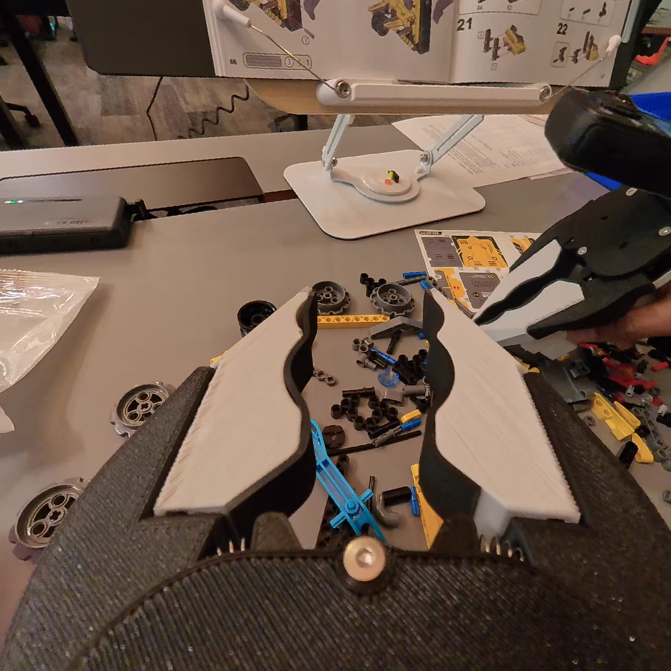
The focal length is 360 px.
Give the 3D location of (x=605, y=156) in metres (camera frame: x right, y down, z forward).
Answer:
(0.128, -0.083, 0.154)

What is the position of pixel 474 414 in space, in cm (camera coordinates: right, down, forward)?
(3.2, 1.8, 7.8)

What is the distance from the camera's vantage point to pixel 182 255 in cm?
35.5

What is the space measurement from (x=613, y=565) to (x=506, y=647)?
2.4cm

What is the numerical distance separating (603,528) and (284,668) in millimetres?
52

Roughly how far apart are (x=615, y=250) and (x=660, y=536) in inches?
7.86

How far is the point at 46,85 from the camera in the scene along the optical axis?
1.50 meters

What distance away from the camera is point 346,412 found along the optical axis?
247 millimetres

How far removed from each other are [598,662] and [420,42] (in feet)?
1.16

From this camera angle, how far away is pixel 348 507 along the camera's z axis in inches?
7.82

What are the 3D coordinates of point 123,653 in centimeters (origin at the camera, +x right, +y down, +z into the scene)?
(-2.5, 3.8, 4.6)

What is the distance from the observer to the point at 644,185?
0.528ft

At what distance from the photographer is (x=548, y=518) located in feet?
0.19

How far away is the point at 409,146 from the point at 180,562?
1.962ft

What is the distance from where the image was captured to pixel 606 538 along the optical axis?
0.05 m

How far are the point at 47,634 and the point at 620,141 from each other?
0.23 m

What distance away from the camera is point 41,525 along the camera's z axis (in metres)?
0.20

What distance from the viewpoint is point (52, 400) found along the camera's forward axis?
0.26 meters
